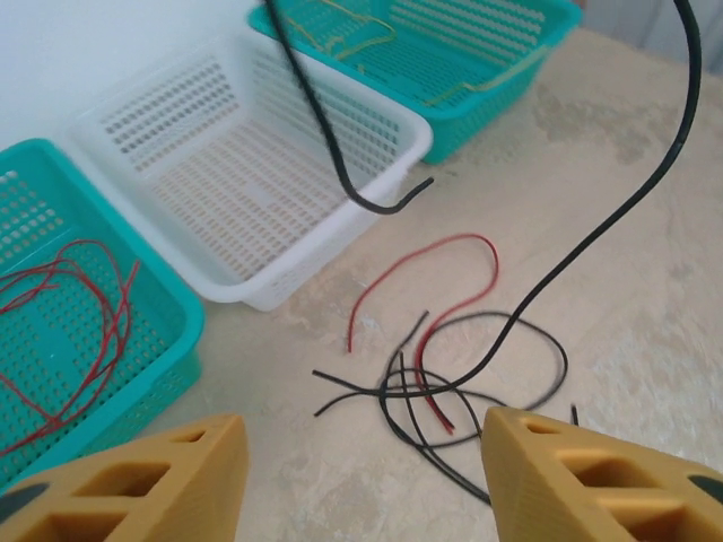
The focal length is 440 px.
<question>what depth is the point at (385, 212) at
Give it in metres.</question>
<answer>I'd estimate 0.462m.</answer>
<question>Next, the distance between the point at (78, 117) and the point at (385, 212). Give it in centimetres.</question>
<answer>I get 36.0cm.</answer>
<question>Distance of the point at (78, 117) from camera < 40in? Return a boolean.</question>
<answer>True</answer>
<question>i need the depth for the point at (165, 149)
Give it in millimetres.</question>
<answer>The depth is 567mm.</answer>
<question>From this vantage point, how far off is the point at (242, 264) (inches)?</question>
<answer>18.6in.</answer>
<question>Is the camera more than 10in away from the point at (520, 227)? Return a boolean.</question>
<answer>True</answer>
